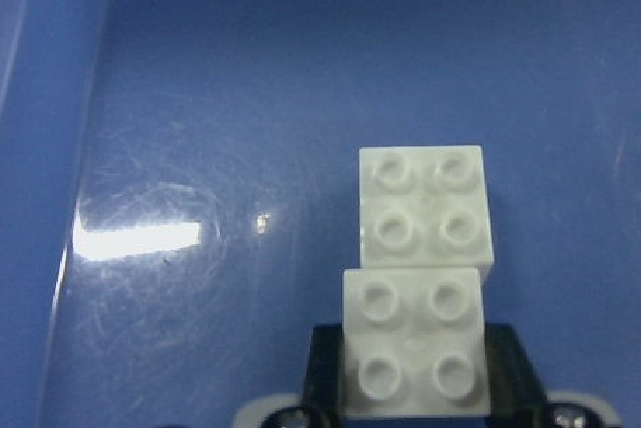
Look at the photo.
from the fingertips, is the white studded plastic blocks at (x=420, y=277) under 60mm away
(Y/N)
Y
